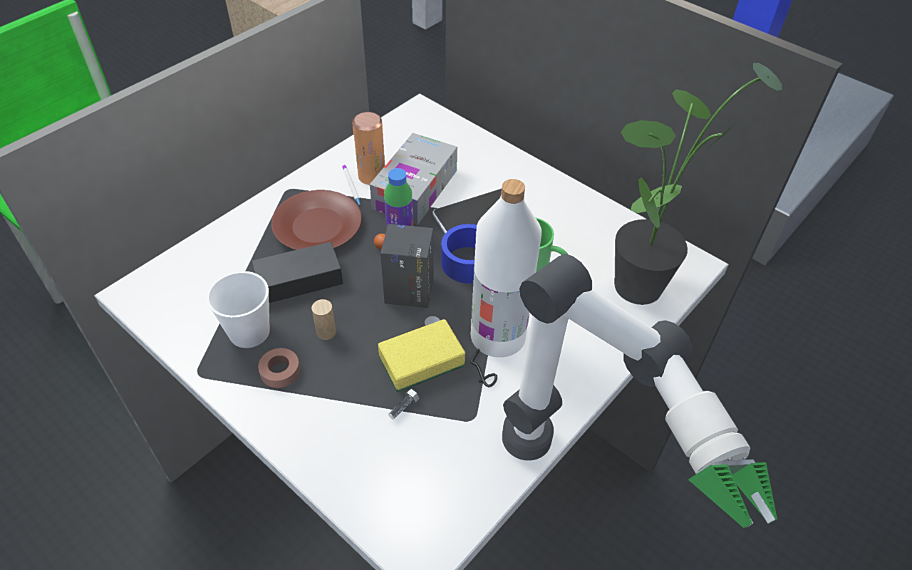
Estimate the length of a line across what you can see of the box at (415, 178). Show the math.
Actual span ≈ 10.9 cm
Edge pixels: (390, 160), (438, 195)
Apparent span = sqrt((438 - 390)^2 + (195 - 160)^2) = 59 px
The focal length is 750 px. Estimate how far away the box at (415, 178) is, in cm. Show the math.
Distance from the camera = focal length * actual span / apparent span = 750 * 10.9 / 59 = 138.6 cm
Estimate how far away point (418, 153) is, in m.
1.385
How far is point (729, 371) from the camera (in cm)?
224.6
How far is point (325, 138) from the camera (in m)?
1.733
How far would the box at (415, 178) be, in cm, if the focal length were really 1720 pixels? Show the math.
Distance from the camera = focal length * actual span / apparent span = 1720 * 10.9 / 59 = 317.8 cm
